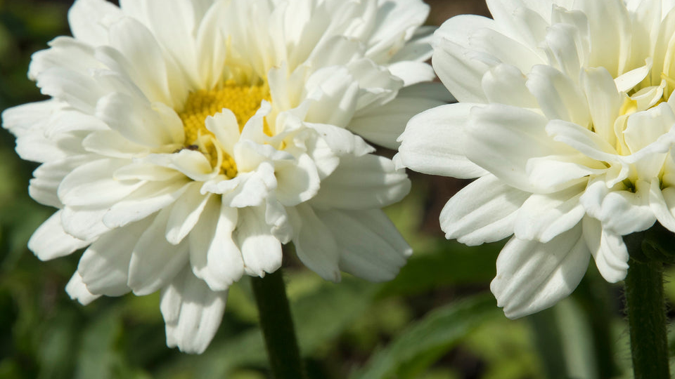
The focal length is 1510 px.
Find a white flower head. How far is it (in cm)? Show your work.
Position in the image: (222, 131)
Edges: (29, 242), (427, 47)
Apparent size = √((427 - 29)² + (242 - 47)²) = 443 px
True size ≈ 7.1 cm
Depth = focal length · true size / apparent size = 1510 · 7.1 / 443 = 24.2 cm
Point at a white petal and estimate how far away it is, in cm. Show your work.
Position in the image: (396, 114)
Edges: (356, 133), (444, 88)
Apparent size = √((444 - 356)² + (133 - 88)²) = 99 px
True size ≈ 1.7 cm
Depth = focal length · true size / apparent size = 1510 · 1.7 / 99 = 25.9 cm
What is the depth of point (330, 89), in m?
0.238
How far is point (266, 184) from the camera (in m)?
0.231
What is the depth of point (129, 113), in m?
0.240
